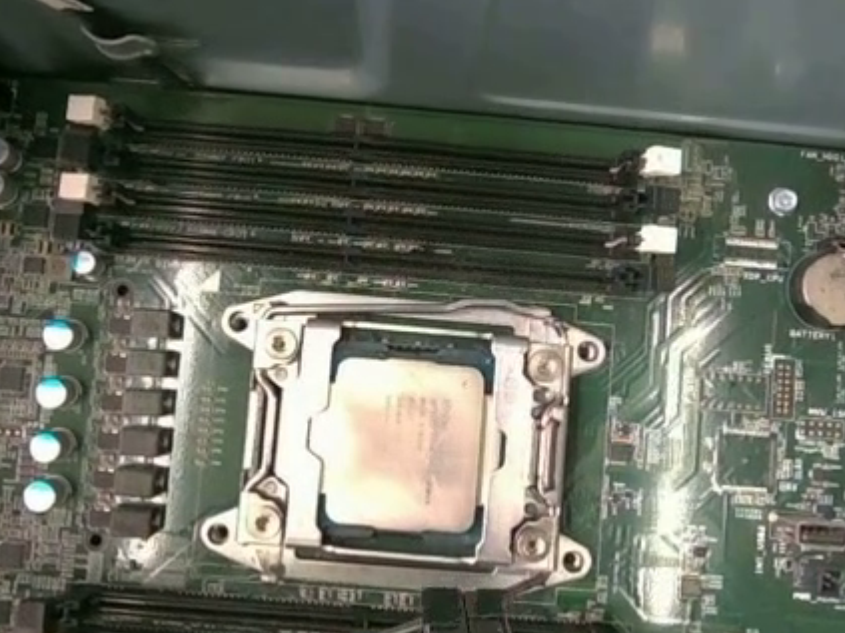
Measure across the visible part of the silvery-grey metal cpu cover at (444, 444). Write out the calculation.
Actual size ≈ 8.3 cm
Edges: (247, 431), (564, 453)
Size in pixels = √((564 - 247)² + (453 - 431)²) = 318 px
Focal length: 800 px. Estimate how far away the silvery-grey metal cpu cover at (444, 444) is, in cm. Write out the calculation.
Depth = focal length · actual size / size in pixels = 800 · 8.3 / 318 = 20.9 cm
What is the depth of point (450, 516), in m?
0.202
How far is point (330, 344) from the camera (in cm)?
20.6
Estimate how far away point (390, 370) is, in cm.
20.4
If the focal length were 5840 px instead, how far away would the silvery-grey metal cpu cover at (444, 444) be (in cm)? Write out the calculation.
Depth = focal length · actual size / size in pixels = 5840 · 8.3 / 318 = 152.4 cm
